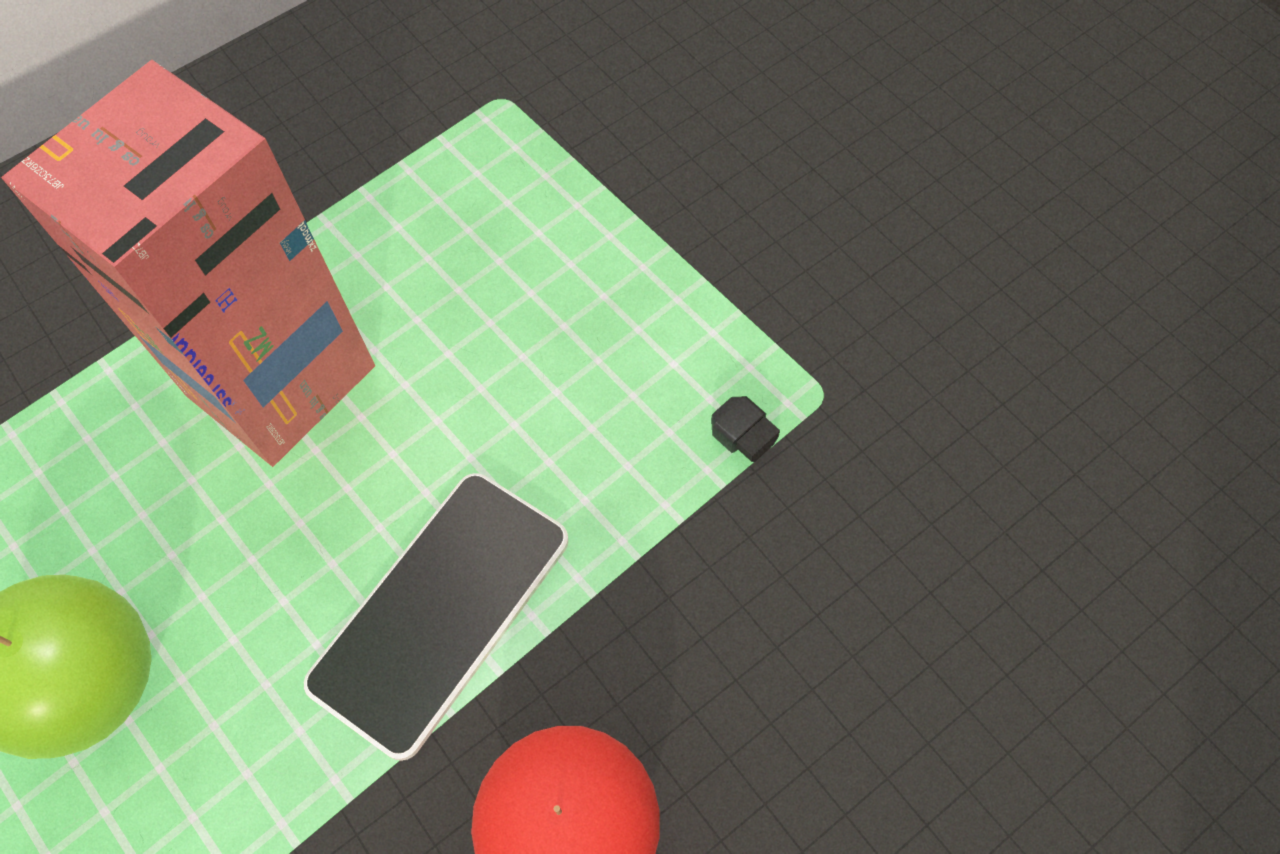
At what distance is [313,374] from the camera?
583 mm

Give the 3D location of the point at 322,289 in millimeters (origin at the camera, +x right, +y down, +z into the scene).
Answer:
(-157, -68, 547)

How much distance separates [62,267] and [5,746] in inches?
11.87

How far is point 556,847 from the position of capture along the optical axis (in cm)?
44.6

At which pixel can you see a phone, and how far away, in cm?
(436, 616), 55.6 cm

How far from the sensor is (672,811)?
1.710 feet

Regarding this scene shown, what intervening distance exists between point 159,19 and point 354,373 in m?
0.45

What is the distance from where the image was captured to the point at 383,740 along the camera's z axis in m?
0.53

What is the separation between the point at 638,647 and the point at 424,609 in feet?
0.36

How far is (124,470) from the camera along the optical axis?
60.5cm

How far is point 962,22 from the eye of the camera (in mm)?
734

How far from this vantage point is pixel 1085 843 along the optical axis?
0.51 metres

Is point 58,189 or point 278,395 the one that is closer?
point 58,189

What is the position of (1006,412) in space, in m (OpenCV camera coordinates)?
(0.201, -0.008, 0.608)

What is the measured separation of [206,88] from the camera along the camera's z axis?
2.375 feet

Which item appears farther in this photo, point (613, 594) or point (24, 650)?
point (613, 594)

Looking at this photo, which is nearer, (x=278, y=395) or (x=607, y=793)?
(x=607, y=793)

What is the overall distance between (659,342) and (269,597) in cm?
25.1

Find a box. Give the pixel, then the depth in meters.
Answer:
(200, 256), 0.465 meters
